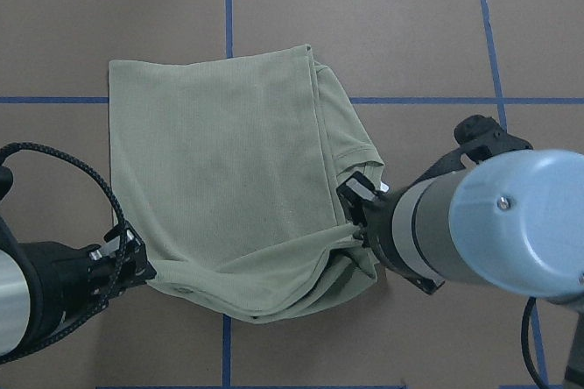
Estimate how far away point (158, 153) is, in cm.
85.9
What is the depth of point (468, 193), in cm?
33.6
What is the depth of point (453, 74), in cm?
91.9
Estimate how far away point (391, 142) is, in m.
0.880
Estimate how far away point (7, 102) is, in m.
0.893
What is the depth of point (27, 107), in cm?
89.2
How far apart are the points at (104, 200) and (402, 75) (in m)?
0.474
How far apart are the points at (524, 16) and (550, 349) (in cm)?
49.9
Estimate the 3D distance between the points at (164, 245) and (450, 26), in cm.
55.0
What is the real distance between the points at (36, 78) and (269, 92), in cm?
34.6
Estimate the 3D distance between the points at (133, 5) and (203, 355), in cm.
53.7
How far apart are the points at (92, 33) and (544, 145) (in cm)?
68.7
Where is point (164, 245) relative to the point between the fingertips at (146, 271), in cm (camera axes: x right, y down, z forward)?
-1.2, 0.1, 21.9
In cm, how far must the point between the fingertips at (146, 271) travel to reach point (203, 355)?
23.4
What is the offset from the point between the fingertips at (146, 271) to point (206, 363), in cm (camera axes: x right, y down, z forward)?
4.6, 14.4, 18.3
